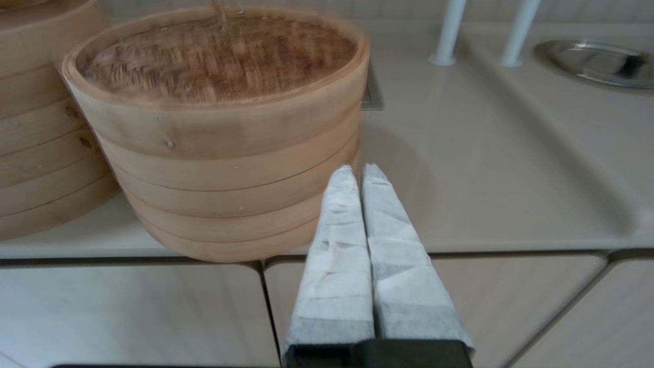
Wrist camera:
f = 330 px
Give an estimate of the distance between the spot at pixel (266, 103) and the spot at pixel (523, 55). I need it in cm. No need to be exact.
About 72 cm, straight-line.
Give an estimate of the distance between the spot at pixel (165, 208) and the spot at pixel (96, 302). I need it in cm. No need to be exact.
About 23 cm, straight-line.
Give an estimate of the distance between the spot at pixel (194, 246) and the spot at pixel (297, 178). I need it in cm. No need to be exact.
About 13 cm, straight-line.
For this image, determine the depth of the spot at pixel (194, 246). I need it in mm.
Maybe 327 mm.
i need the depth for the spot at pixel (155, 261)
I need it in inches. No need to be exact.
Depth: 15 in.
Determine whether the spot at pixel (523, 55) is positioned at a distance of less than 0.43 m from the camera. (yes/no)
no
